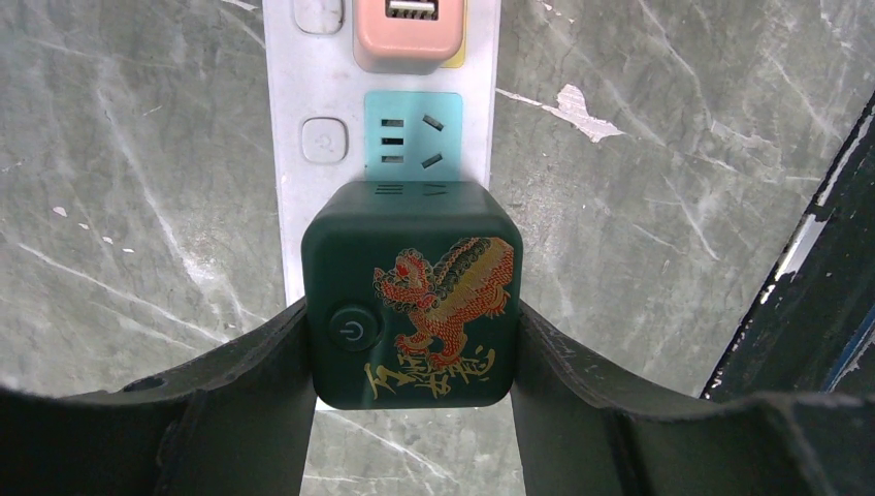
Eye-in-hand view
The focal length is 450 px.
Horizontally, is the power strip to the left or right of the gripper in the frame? left
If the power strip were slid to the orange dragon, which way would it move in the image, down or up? down
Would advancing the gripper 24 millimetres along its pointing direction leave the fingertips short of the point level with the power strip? yes
